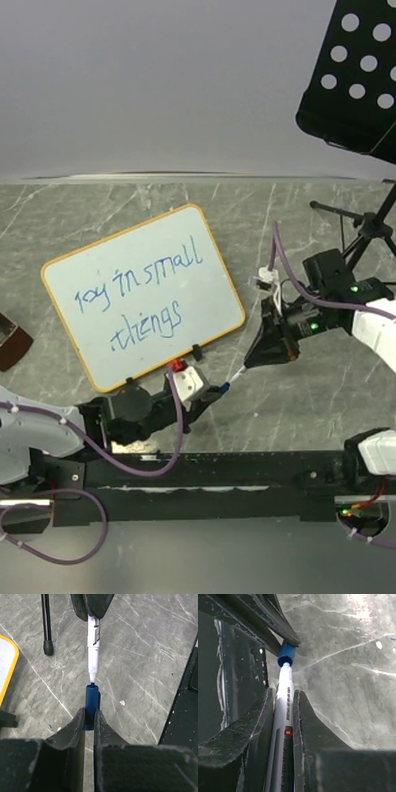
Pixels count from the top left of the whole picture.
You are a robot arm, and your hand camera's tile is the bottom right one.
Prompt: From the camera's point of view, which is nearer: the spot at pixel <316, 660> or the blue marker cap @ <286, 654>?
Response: blue marker cap @ <286, 654>

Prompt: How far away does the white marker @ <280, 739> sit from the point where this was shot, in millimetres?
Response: 120

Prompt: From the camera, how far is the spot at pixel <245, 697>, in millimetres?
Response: 359

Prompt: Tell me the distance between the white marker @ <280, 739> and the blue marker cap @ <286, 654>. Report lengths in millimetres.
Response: 97

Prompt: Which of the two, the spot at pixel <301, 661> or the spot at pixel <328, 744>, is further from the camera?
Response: spot at pixel <301, 661>

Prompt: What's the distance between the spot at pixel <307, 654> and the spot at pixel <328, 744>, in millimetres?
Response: 243

